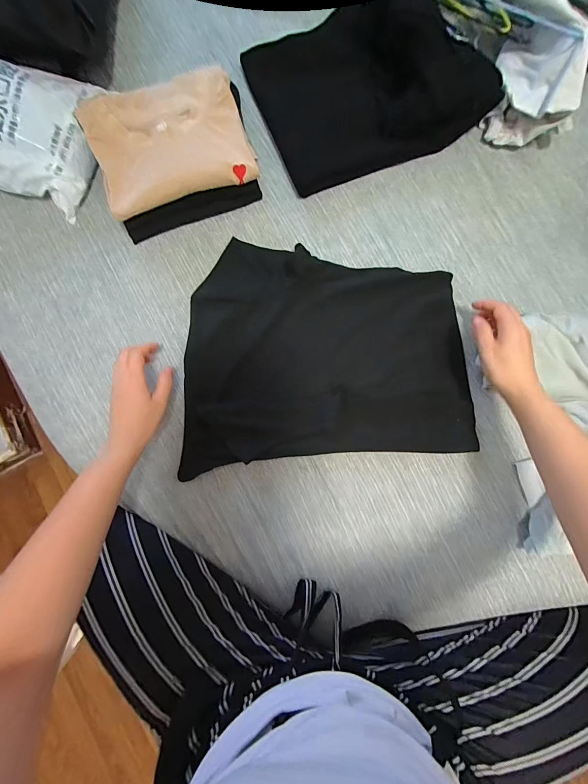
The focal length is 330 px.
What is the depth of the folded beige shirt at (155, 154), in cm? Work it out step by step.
Endpoints: (96, 161), (241, 116)
Actual span ≈ 21.8 cm
Span in pixels = √((241 − 96)² + (161 − 116)²) = 152 px
Depth = focal length × actual span / span in pixels = 330 × 21.8 / 152 = 47.3 cm
